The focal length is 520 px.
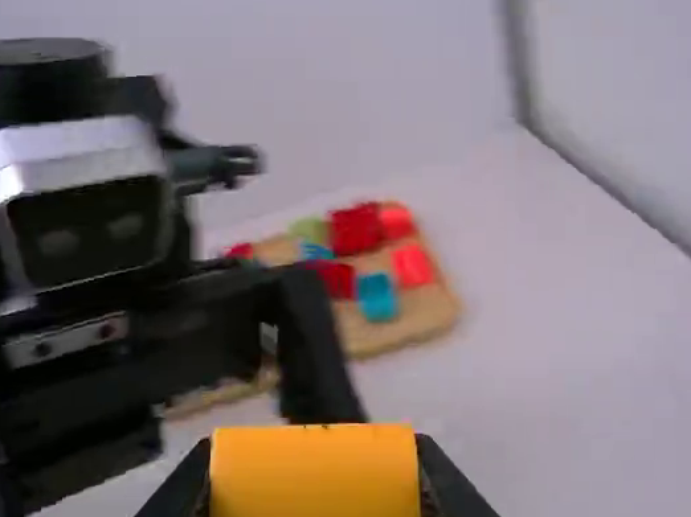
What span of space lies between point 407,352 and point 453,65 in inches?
17.78

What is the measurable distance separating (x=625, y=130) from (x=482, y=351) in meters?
0.28

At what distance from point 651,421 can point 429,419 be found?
0.14m

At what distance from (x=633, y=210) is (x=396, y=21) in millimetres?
374

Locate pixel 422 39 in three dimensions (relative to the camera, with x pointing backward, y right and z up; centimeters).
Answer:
(-70.2, 10.2, 29.1)

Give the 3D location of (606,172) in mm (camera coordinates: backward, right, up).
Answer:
(-594, 290, 95)

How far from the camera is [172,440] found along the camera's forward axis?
0.43m

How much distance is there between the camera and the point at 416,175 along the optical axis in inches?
29.09

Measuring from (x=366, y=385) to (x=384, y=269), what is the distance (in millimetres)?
163

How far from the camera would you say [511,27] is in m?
0.71

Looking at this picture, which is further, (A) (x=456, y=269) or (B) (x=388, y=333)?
(A) (x=456, y=269)

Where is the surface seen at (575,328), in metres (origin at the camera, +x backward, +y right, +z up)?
(-0.411, 0.179, -0.055)

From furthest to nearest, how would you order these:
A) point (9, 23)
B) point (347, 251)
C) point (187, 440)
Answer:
point (9, 23), point (347, 251), point (187, 440)

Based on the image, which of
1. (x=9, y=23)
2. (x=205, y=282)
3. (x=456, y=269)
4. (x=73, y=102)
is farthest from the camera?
(x=9, y=23)

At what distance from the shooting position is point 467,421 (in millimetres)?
367

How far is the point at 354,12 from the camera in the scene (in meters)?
0.68

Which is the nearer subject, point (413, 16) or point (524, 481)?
point (524, 481)

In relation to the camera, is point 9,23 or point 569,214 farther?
point 9,23

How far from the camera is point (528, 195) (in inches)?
23.69

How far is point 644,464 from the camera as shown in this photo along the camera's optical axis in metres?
0.31

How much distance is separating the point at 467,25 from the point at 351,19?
15.5cm

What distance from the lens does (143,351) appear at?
173 mm

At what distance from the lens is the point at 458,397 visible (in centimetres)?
38.8
